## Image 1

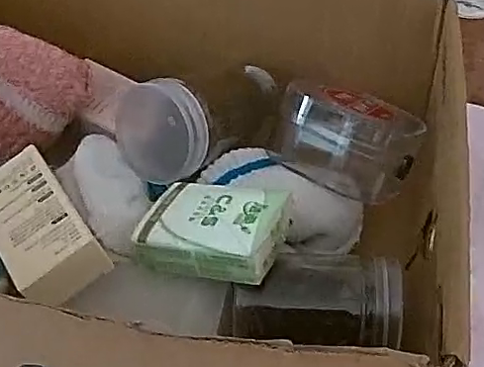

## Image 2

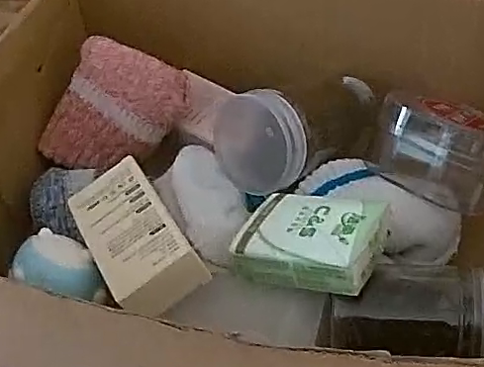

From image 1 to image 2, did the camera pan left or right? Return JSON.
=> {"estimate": "left"}
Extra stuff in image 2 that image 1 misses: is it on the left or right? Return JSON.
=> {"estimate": "left"}
